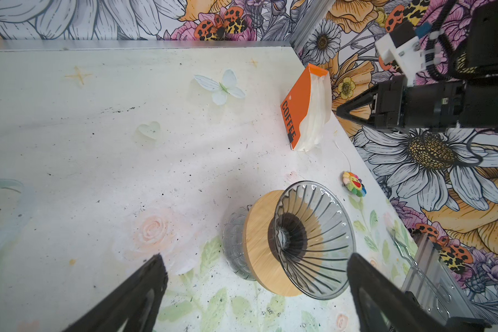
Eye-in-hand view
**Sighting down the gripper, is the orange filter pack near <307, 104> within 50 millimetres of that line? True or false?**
False

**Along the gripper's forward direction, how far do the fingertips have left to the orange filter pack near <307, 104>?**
33.8 centimetres

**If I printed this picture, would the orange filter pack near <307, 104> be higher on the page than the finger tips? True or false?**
True

